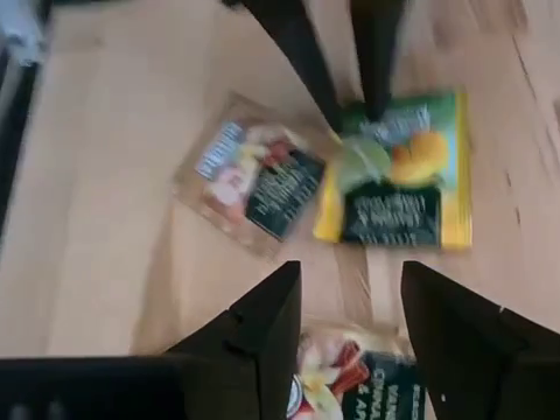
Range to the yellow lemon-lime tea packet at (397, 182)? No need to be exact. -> Maybe 17 cm.
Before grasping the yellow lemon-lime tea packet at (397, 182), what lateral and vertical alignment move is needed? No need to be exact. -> 2 cm to the right and 1 cm up, roughly.
